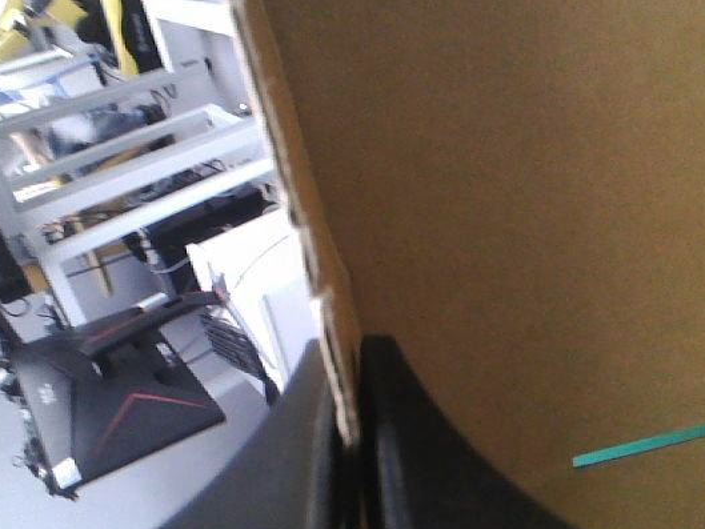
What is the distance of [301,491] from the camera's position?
73 mm

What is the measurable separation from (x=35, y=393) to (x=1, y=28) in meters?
1.745

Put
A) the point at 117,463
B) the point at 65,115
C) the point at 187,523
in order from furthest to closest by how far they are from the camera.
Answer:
the point at 65,115
the point at 117,463
the point at 187,523

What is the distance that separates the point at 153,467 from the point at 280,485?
3.099 m

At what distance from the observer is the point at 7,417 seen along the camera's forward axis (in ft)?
9.848

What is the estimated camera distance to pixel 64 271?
1.941 meters

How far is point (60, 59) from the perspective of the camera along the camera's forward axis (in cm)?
301.5

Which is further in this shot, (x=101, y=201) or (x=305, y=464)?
(x=101, y=201)

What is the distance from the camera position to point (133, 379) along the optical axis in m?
1.690

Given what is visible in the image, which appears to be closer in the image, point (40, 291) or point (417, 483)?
point (417, 483)

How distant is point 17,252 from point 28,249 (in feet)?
0.087

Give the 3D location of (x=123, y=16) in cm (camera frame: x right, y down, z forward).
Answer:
(-103.7, -112.4, 291.7)

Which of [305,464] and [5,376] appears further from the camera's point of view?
[5,376]

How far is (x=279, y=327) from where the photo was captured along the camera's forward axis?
2.166 meters

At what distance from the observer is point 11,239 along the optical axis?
69.34 inches

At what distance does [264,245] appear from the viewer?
7.536 ft

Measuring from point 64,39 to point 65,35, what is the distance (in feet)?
0.065

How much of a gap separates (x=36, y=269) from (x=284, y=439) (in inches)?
77.87

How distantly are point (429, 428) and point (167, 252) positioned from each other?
11.891ft

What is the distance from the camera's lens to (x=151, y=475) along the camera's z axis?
9.552 feet

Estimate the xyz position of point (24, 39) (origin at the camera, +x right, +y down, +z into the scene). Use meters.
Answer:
(-1.373, -0.945, 2.712)

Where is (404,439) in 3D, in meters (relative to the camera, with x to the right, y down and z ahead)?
(0.006, 0.022, 0.084)

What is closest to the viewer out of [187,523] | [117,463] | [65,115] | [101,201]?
[187,523]
